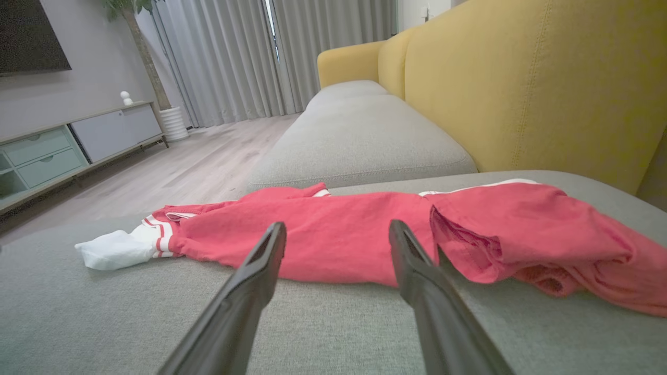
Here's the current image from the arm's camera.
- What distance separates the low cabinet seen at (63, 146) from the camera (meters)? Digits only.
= 1.72
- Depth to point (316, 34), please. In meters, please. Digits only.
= 3.08
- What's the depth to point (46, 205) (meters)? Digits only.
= 1.73
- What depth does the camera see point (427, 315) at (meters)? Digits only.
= 0.07
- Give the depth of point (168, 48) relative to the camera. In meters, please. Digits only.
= 3.16
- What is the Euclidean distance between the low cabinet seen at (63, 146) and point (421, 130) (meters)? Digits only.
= 2.39
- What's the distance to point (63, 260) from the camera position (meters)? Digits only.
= 0.34
